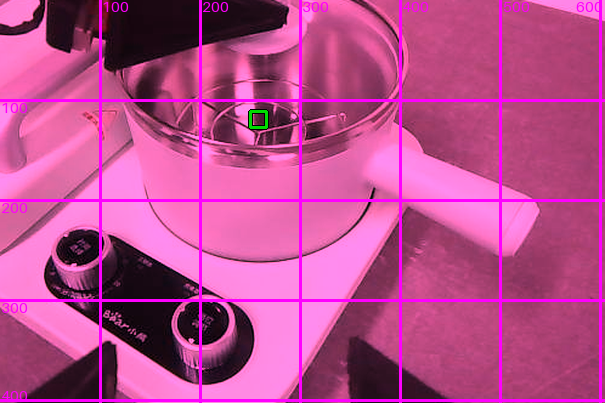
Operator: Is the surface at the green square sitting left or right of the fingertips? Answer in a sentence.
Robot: Horizontally, the surface at the green square is offset from the gripper to the right.
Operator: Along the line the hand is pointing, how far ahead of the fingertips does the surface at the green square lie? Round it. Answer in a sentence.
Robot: Depth-wise, along the approach, the surface at the green square lies in front of the fingers by 10 inches.
